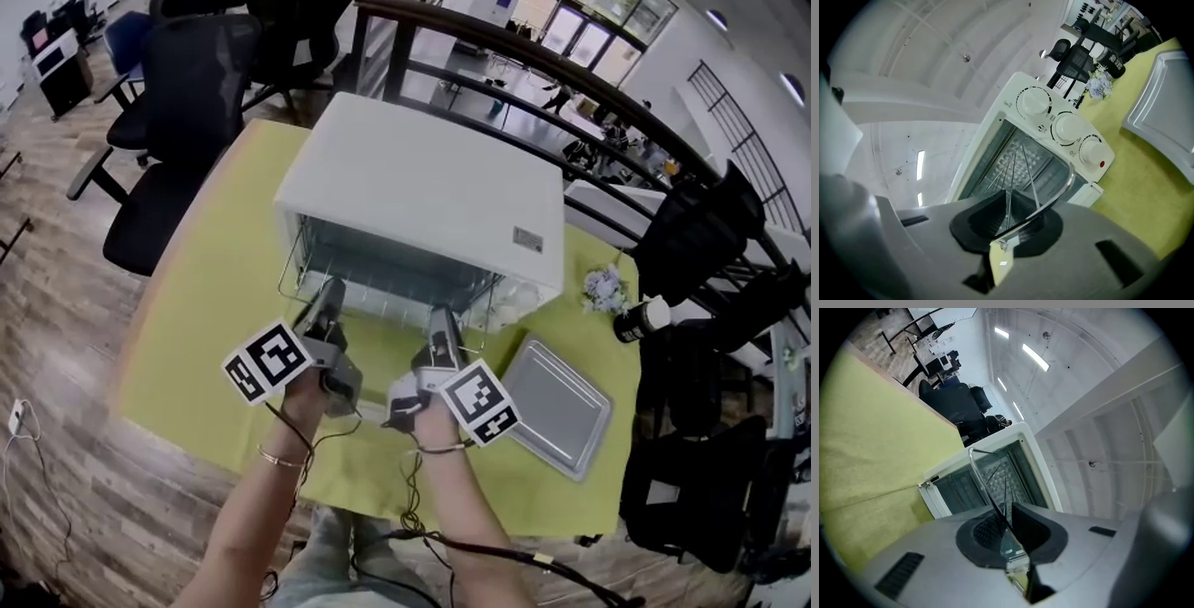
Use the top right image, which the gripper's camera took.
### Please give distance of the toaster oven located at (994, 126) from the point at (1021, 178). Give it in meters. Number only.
0.345

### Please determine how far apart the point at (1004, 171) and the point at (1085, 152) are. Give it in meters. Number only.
0.359

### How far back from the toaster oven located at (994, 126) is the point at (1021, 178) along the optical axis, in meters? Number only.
0.279

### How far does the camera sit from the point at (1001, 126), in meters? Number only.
0.154

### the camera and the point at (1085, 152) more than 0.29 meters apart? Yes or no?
no

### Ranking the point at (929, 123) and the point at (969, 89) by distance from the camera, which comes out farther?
point at (969, 89)

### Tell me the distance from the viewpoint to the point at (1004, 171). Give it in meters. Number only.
0.429

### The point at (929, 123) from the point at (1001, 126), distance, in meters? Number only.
3.324

